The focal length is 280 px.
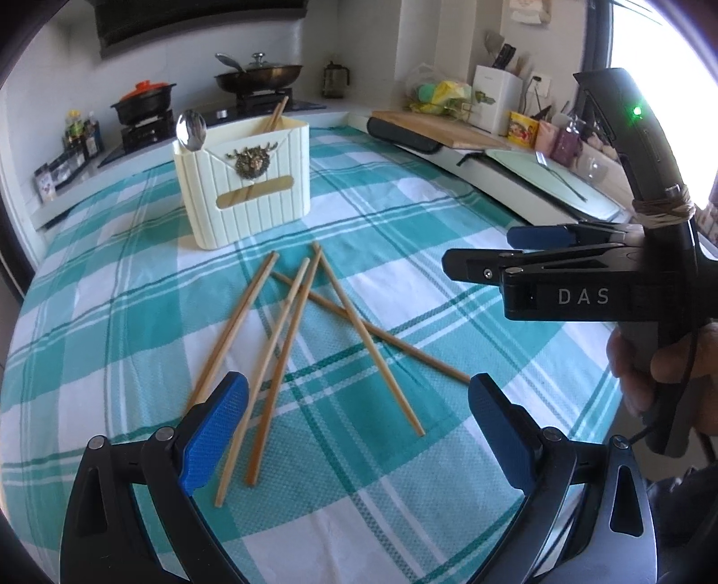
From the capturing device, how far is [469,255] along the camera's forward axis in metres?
0.138

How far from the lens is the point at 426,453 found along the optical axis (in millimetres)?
163

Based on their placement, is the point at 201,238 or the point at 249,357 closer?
the point at 249,357

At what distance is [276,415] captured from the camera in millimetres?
175

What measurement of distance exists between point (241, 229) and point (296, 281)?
0.118 m

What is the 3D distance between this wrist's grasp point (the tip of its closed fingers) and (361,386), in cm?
7.4

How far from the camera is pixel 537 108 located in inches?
24.45

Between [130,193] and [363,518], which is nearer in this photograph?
[363,518]

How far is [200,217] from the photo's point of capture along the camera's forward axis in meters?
0.265

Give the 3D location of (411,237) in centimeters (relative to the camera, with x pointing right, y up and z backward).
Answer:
(6.8, 7.4, -33.6)

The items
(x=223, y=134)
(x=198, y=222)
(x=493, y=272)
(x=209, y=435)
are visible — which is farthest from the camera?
(x=223, y=134)

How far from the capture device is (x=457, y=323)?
246 mm

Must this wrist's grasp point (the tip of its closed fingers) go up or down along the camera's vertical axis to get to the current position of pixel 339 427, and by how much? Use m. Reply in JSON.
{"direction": "down", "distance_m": 0.054}

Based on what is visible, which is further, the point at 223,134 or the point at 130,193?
the point at 130,193

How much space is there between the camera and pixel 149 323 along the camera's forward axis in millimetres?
218

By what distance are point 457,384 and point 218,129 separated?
16.47 inches

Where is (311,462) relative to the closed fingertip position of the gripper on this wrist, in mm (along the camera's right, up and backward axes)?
(-29, -72, -24)

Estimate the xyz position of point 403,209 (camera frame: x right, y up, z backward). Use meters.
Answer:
(0.068, 0.129, -0.387)

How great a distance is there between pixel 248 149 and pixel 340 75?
1.085 m

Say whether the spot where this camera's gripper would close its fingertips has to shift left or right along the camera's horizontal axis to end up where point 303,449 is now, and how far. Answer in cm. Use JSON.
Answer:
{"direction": "left", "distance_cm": 3.5}

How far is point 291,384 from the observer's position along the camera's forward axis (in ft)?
0.637

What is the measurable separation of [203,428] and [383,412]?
137mm

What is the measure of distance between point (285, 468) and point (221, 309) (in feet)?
0.511

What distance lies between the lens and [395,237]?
334 mm

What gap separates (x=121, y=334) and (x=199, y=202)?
16.2cm

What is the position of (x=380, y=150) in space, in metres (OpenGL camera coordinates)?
(0.056, 0.347, -0.588)

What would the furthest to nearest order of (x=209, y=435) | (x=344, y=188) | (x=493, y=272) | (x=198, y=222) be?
(x=344, y=188) → (x=198, y=222) → (x=493, y=272) → (x=209, y=435)
